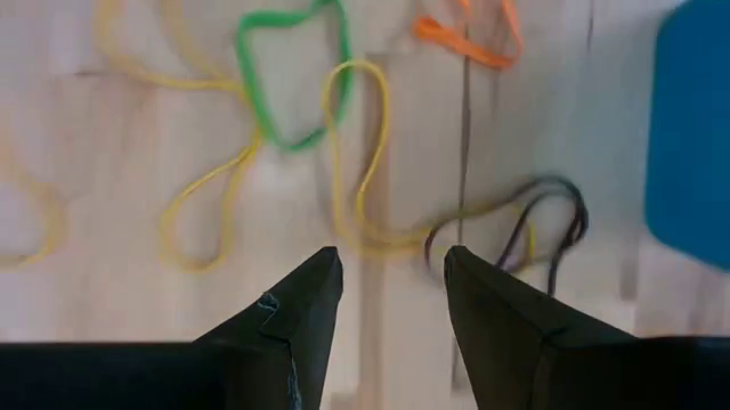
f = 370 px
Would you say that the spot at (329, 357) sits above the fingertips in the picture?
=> no
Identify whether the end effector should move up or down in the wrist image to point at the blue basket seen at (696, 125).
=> up
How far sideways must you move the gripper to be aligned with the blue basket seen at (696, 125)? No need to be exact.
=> right by 5 in
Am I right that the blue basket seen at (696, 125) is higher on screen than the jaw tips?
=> yes
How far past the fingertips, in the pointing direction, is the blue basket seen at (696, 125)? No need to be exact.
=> 2 in
